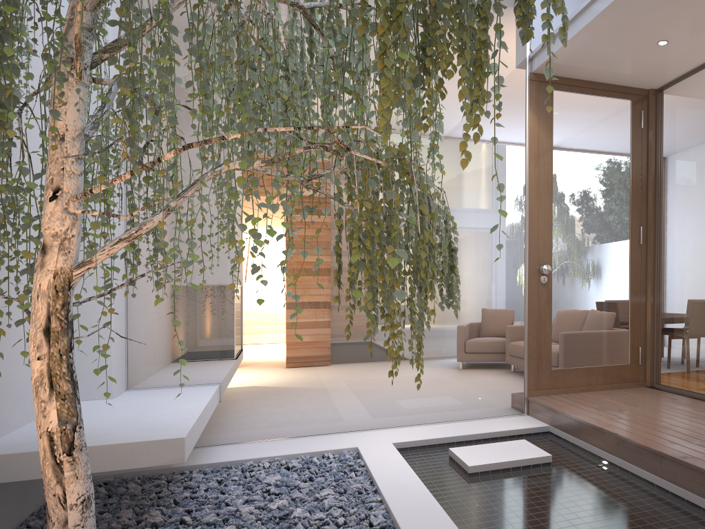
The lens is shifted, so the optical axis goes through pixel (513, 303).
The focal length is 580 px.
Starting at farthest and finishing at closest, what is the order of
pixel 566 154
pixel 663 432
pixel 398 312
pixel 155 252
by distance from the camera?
pixel 566 154
pixel 663 432
pixel 155 252
pixel 398 312

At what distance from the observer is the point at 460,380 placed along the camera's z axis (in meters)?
4.22

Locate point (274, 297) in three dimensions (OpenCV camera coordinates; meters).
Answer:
(-1.56, -0.04, 3.74)

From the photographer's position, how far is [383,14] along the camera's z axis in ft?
3.97

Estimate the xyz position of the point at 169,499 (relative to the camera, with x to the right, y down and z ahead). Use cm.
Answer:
(-164, 93, 277)

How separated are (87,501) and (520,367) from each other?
316cm

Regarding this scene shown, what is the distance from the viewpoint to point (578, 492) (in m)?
2.85

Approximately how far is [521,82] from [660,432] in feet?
9.04

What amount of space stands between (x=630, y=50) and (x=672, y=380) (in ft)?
8.15

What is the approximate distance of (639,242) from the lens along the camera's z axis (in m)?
4.78

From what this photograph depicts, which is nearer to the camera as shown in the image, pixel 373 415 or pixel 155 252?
pixel 155 252

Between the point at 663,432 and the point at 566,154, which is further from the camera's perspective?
the point at 566,154

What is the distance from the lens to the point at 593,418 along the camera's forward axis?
3.65m

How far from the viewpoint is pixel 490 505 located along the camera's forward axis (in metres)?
2.69

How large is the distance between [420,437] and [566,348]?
1.38 metres

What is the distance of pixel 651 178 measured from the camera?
4.77 m

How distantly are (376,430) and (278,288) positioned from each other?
3.82ft

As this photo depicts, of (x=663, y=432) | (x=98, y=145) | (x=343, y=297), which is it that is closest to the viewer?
(x=98, y=145)

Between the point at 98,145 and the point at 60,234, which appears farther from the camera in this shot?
the point at 60,234

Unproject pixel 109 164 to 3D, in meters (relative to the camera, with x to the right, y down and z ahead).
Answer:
(-1.60, -0.55, 2.27)

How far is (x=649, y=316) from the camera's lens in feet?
15.7

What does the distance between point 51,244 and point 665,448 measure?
2.60 metres

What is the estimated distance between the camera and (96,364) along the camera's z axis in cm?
314
